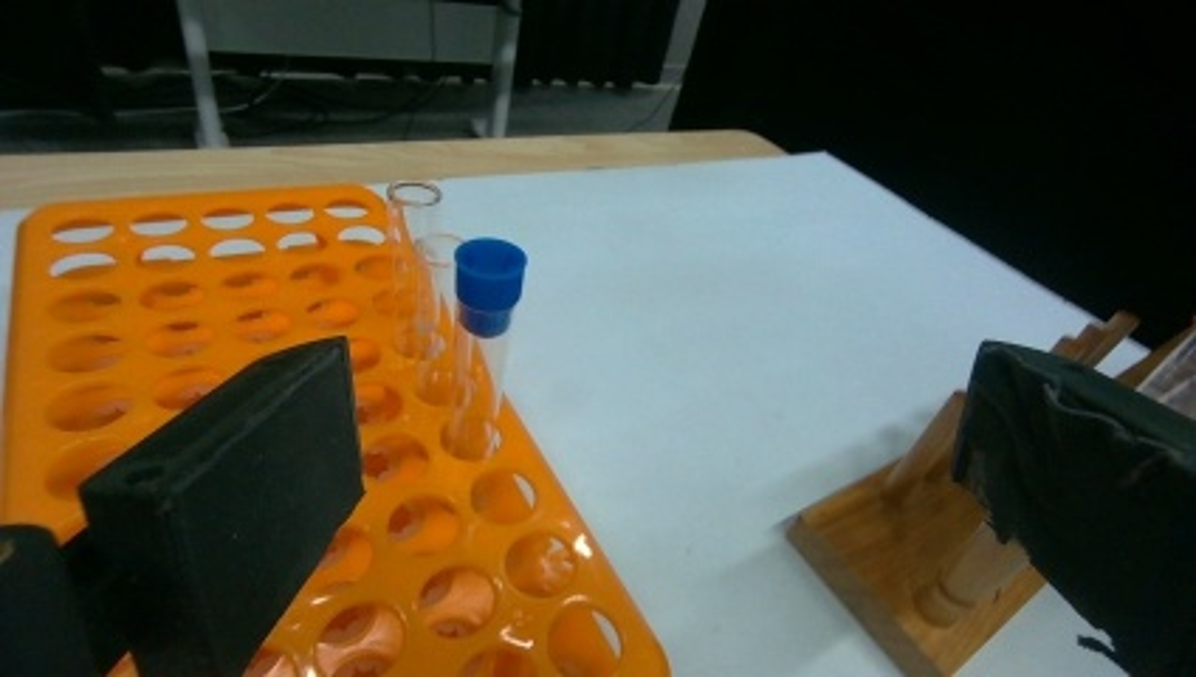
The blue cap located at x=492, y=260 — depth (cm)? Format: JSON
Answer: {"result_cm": 14}
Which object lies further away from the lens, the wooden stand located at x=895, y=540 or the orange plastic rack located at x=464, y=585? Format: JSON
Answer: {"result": "wooden stand"}
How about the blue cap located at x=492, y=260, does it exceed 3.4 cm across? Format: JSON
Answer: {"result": false}
